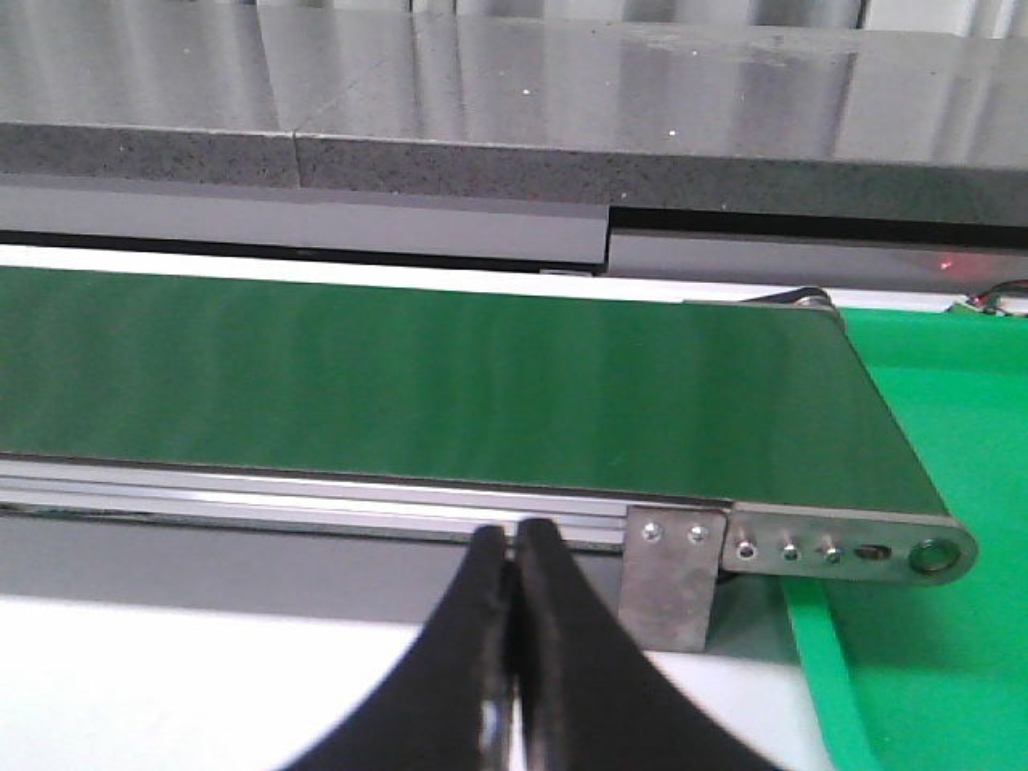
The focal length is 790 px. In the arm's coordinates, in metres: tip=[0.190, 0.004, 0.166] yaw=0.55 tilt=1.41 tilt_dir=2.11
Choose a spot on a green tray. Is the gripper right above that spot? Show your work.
Green tray: pixel (916, 670)
Going straight down, the gripper lands: below the image
Offset right in the image ≈ 0.144 m
Offset up in the image ≈ 0.114 m
Image right, in the arm's axes = (cos(yaw), sin(yaw)) = (cos(0.55), sin(0.55)) = (0.853, 0.523)
Image up, in the arm's axes = (-sin(yaw), cos(yaw)) = (-0.523, 0.853)
Move = offset right × image right + offset up × image up = 0.144 × (0.853, 0.523) + 0.114 × (-0.523, 0.853) = (0.063, 0.173) m
Target = tip + move = (0.190, 0.004) + (0.063, 0.173) = (0.253, 0.177) m
Distance to move = √(0.063² + 0.173²) = 0.184 m
Lined up (within 0.02 m)? 0.184 ≥ 0.02, so no
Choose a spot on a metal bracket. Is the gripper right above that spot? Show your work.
Metal bracket: pixel (672, 545)
Going straight down, the gripper lands: below the image
Offset right in the image ≈ 0.052 m
Offset up in the image ≈ 0.123 m
Image right, in the arm's axes = (cos(yaw), sin(yaw)) = (cos(0.55), sin(0.55)) = (0.853, 0.523)
Image up, in the arm's axes = (-sin(yaw), cos(yaw)) = (-0.523, 0.853)
Move = offset right × image right + offset up × image up = 0.052 × (0.853, 0.523) + 0.123 × (-0.523, 0.853) = (-0.020, 0.132) m
Target = tip + move = (0.190, 0.004) + (-0.020, 0.132) = (0.170, 0.136) m
Distance to move = √((-0.020)² + 0.132²) = 0.134 m
Lined up (within 0.02 m)? 0.134 ≥ 0.02, so no
